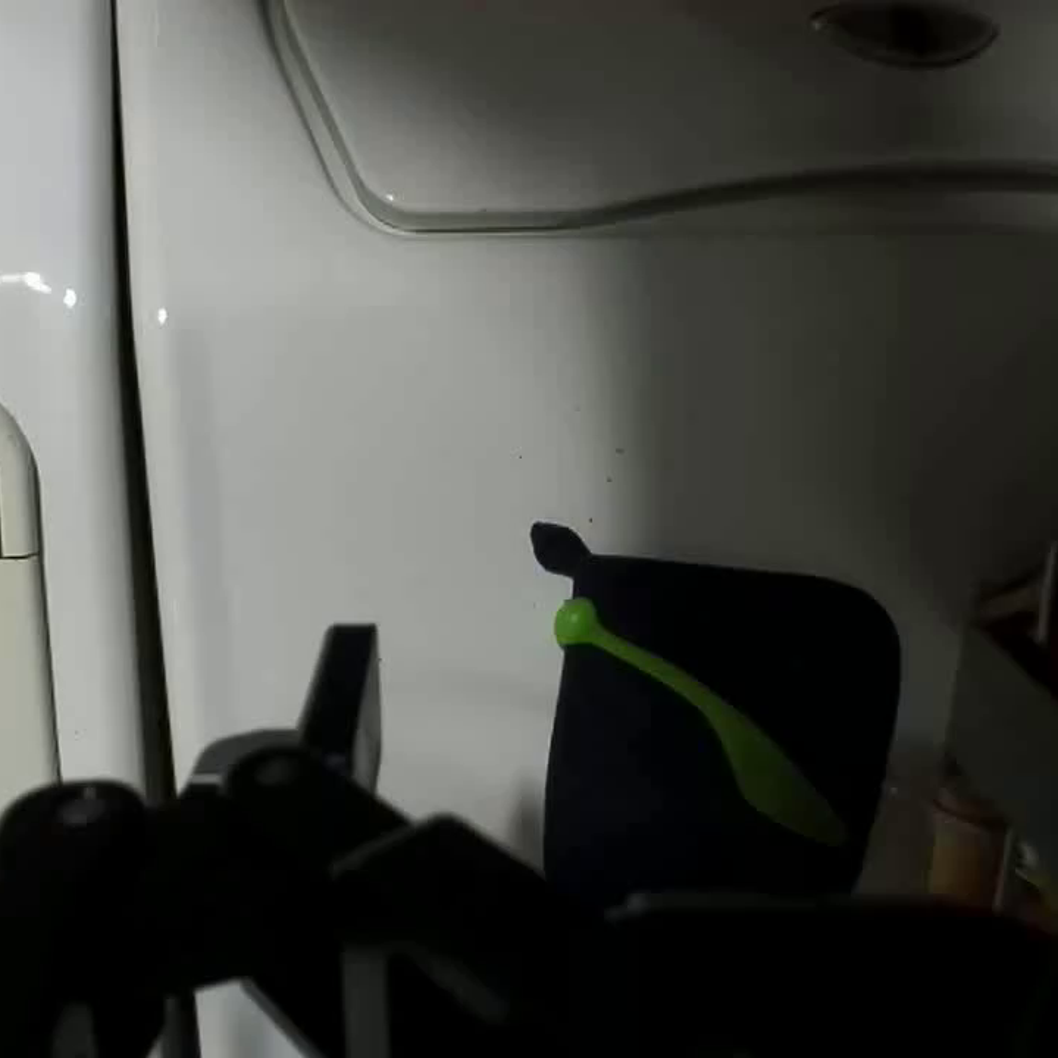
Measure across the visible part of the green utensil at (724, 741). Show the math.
Real span: about 15.6 cm
Opposite edges: (563, 604), (844, 843)
Span in pixels = sqrt((844 - 563)^2 + (843 - 604)^2) = 369 px
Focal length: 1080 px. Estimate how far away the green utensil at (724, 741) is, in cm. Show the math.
Depth = focal length * real span / span in pixels = 1080 * 15.6 / 369 = 45.7 cm
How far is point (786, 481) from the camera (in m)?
0.441
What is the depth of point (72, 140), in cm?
36.4
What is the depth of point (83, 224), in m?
0.368
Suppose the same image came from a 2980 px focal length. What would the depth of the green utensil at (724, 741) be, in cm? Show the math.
Depth = focal length * real span / span in pixels = 2980 * 15.6 / 369 = 126.0 cm
